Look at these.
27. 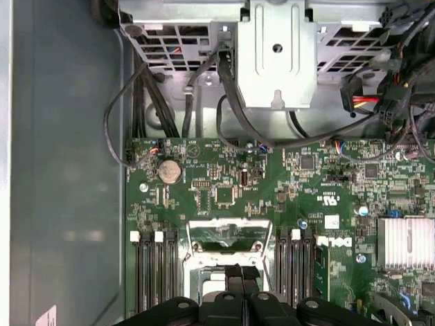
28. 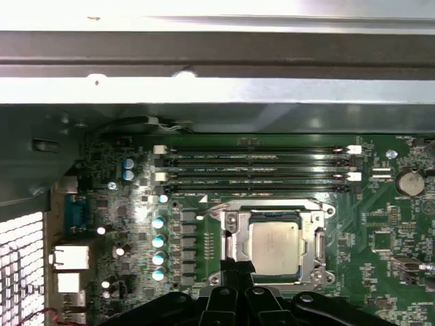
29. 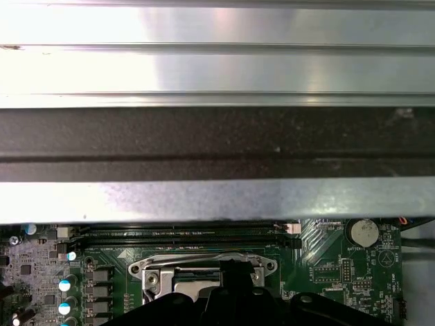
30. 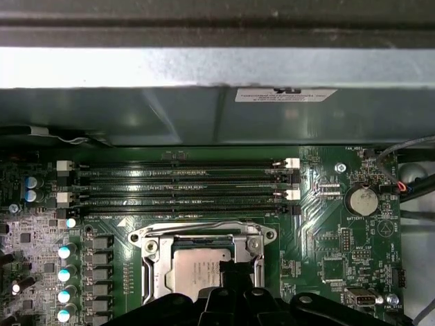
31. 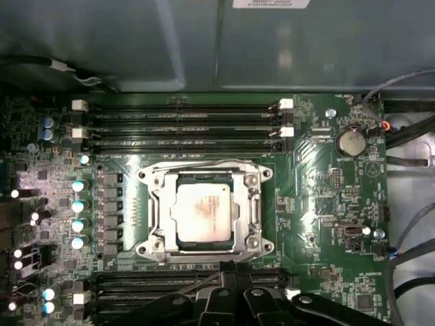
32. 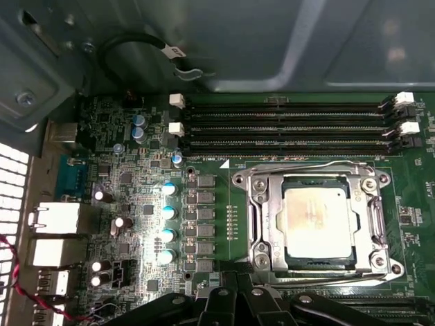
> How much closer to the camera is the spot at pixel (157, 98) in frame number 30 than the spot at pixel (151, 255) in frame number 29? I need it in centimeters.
9.8 centimetres
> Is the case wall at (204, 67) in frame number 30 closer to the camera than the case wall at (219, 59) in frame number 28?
yes
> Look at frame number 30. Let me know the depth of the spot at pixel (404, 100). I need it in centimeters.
9.2 centimetres
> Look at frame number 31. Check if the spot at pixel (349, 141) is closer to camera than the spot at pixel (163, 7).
no
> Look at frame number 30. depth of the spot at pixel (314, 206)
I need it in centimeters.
19.4 centimetres
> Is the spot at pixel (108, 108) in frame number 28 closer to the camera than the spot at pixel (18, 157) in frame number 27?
no
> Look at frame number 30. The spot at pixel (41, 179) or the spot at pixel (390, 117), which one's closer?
the spot at pixel (390, 117)
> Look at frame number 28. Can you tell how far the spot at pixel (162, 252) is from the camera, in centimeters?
22.0 centimetres
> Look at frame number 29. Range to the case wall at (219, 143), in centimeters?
4.4 centimetres
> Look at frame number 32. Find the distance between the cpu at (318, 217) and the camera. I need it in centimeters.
16.5 centimetres
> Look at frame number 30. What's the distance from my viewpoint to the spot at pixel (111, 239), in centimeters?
18.8 centimetres
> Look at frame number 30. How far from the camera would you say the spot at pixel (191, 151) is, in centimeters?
19.3 centimetres
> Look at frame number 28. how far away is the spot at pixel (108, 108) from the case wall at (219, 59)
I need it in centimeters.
9.0 centimetres
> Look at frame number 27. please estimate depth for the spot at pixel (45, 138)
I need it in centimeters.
13.6 centimetres
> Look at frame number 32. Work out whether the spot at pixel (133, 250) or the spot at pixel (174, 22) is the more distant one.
the spot at pixel (133, 250)
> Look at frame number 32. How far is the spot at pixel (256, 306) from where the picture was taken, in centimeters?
9.8 centimetres
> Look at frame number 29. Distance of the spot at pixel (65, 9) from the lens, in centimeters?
21.9 centimetres
